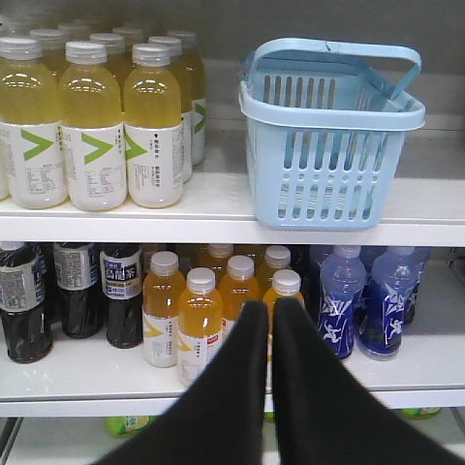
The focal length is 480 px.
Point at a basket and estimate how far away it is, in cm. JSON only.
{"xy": [329, 121], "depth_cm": 47.2}
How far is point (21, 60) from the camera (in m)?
0.492
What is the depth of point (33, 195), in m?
0.541
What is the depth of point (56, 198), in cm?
55.5
